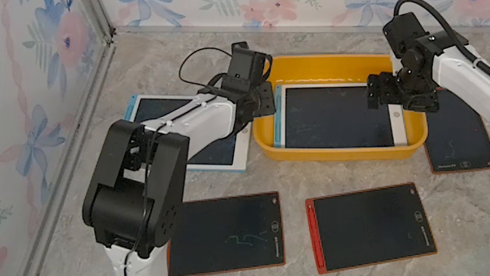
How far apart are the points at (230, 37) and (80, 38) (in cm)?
35.8
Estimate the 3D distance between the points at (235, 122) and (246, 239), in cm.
27.6
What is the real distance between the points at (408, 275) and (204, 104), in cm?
48.6
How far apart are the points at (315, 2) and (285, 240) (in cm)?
58.9
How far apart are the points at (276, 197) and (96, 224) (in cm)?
45.2
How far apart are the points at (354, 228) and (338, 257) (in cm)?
6.3
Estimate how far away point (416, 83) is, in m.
0.83
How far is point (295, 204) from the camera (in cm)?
93.7
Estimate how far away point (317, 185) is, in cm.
96.1
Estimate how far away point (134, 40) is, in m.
1.22
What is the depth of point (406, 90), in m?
0.86
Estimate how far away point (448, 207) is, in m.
0.93
